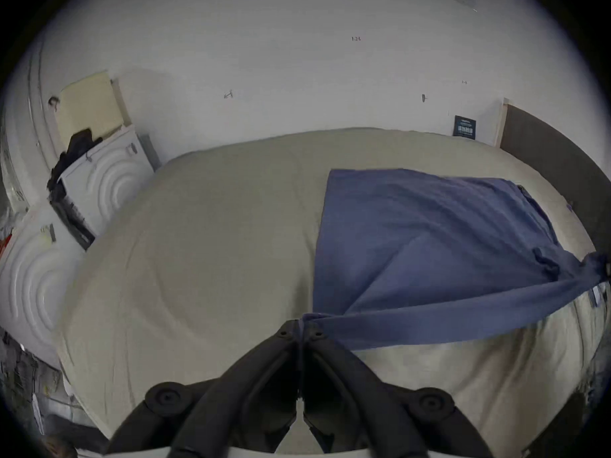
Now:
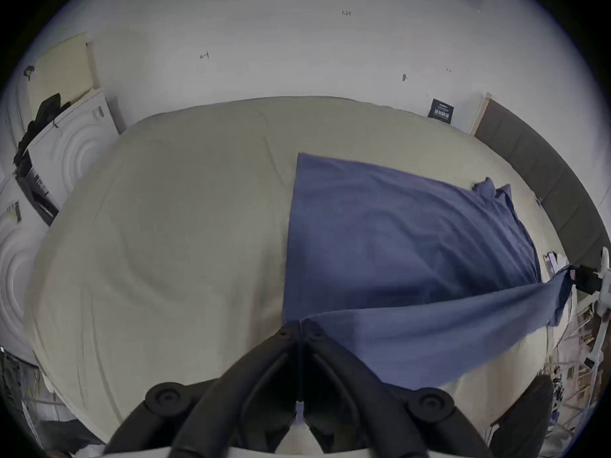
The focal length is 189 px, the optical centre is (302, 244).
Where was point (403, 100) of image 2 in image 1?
[426, 121]
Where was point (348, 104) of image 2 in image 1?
[374, 133]
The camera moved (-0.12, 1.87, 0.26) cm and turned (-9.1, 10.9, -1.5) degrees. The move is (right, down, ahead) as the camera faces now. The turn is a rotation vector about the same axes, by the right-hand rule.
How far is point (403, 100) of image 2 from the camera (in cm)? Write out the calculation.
Same point in image 1: (426, 121)
Lens distortion: too large to triangulate
Depth by eye ≈ 71.6 cm
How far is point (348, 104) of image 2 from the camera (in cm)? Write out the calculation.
Same point in image 1: (374, 133)
Lens distortion: too large to triangulate
Depth by eye ≈ 63.5 cm
